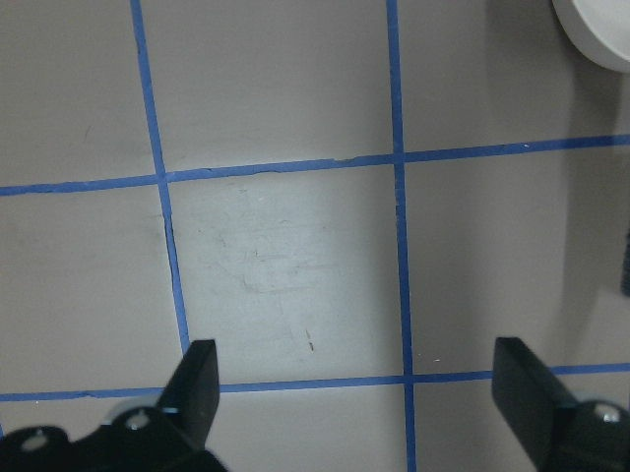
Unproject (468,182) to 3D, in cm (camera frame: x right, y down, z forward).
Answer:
(14.3, -5.2, 45.5)

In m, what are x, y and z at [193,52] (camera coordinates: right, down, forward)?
(-0.124, -0.175, 0.442)

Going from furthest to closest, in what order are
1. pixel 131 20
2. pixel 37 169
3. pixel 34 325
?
pixel 34 325
pixel 37 169
pixel 131 20

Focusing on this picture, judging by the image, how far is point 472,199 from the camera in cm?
45.8

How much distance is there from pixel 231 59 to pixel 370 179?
0.177m

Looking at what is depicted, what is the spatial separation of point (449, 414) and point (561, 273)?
19.3cm

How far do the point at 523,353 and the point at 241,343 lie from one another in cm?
40.8

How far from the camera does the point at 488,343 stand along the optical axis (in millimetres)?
488

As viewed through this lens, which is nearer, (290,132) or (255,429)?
(290,132)

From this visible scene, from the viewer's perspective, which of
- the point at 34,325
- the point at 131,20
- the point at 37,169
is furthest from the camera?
the point at 34,325

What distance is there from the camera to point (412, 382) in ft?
1.643

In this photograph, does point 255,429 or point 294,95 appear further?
point 255,429

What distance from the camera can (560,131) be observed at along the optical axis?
0.441 metres

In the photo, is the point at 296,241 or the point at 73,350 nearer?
the point at 296,241

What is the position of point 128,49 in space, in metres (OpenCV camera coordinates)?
(-0.188, -0.179, 0.444)

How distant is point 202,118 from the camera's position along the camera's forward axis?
454mm

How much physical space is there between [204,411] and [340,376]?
39.8cm

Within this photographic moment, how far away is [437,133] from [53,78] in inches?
14.98

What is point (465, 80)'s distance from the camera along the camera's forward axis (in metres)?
0.436

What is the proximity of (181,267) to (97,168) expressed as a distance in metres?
0.131

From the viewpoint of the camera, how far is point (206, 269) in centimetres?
48.5

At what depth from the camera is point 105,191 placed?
0.473 metres

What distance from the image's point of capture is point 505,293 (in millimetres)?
476
